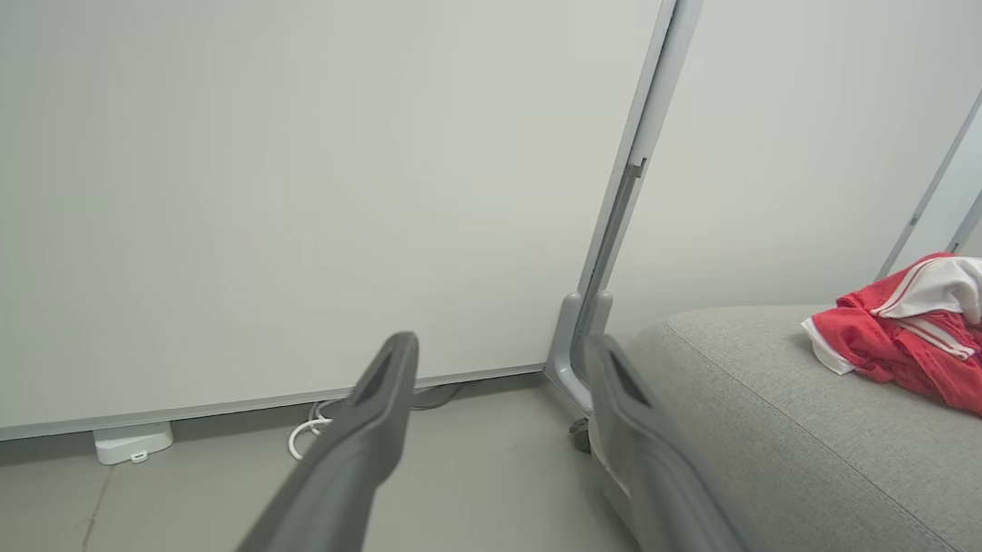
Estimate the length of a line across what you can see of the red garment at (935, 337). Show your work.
Actual size ≈ 14.3 cm
Opposite edges: (915, 392), (965, 258)
Apparent size = √((965 - 915)² + (392 - 258)²) = 143 px
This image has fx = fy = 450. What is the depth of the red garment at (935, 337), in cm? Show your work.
Distance from the camera = focal length · actual size / apparent size = 450 · 14.3 / 143 = 45.0 cm
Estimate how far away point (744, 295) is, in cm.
108.8
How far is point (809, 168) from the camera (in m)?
0.95
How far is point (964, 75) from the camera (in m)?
1.01
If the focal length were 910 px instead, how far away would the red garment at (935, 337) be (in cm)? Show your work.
Distance from the camera = focal length · actual size / apparent size = 910 · 14.3 / 143 = 91.0 cm
